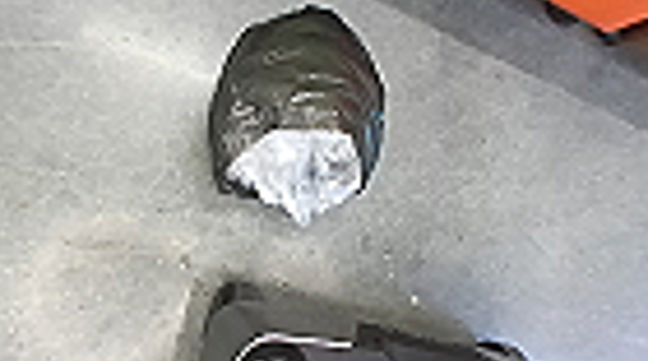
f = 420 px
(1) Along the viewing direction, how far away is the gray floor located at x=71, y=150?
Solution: 70.8 centimetres.
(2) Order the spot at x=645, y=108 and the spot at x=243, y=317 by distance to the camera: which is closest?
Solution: The closer one is the spot at x=243, y=317.
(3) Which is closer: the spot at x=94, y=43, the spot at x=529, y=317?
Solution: The spot at x=94, y=43 is closer to the camera.
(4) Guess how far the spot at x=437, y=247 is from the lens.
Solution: Looks like 95.7 centimetres.
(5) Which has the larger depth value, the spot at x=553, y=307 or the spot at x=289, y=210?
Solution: The spot at x=553, y=307, by depth.
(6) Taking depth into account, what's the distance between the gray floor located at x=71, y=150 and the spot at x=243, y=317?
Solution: Straight line: 41.6 centimetres.
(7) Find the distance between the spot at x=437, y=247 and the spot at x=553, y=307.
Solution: Best guess: 40.1 centimetres.
